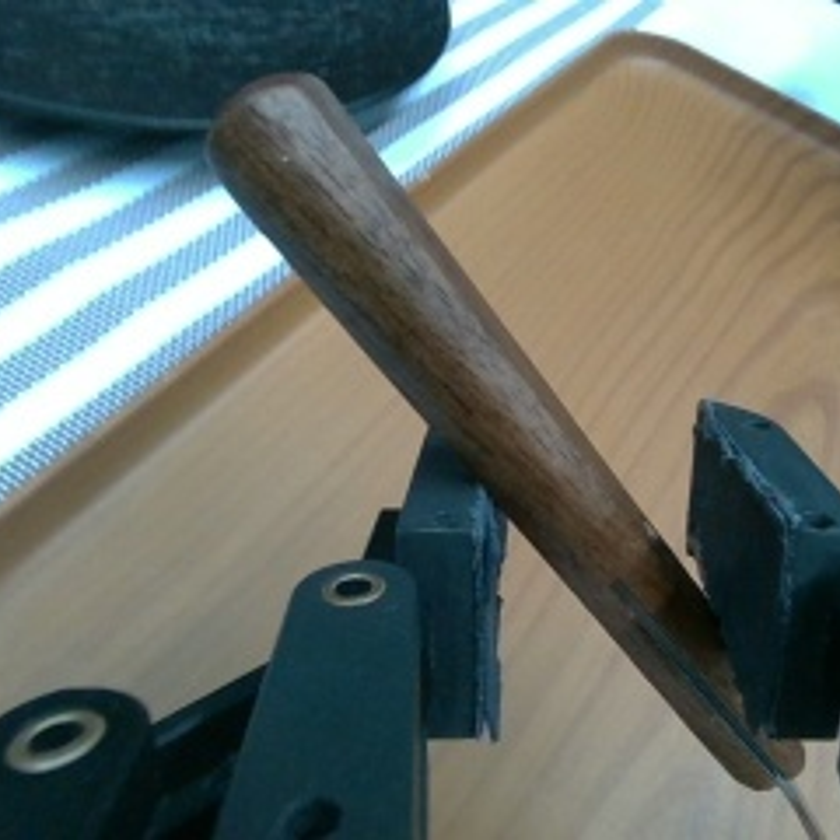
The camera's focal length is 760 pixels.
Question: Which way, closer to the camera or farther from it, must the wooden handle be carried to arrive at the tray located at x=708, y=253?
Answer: farther

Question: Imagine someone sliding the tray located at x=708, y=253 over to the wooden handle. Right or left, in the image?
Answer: left

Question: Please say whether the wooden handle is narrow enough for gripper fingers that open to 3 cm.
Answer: yes

